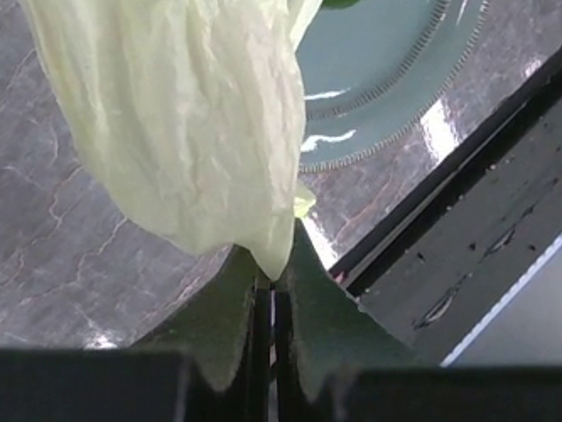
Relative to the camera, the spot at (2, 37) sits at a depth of 25.0 cm.
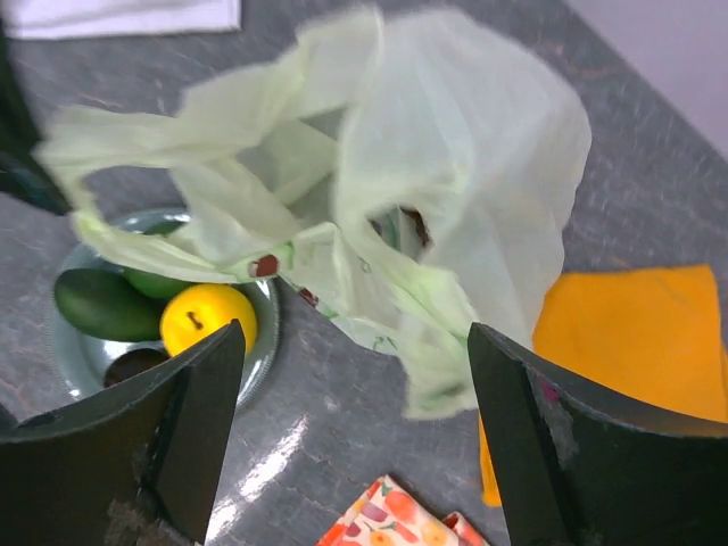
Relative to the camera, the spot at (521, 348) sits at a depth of 12.0 cm.
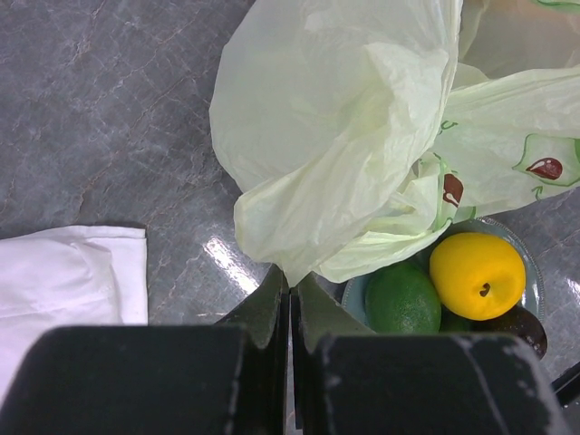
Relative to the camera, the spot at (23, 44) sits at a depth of 29.8 cm.
